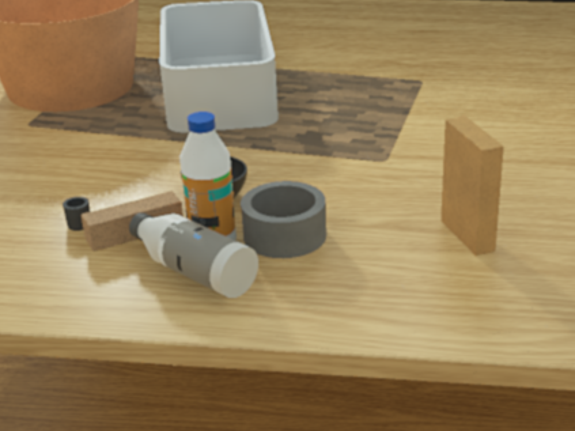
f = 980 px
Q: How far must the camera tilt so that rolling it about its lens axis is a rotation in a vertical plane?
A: roughly 30 deg
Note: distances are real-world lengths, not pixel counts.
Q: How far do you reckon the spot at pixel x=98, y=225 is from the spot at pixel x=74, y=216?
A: roughly 6 cm
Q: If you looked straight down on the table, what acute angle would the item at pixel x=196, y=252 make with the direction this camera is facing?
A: roughly 46 deg
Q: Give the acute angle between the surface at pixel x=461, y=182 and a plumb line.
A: roughly 0 deg
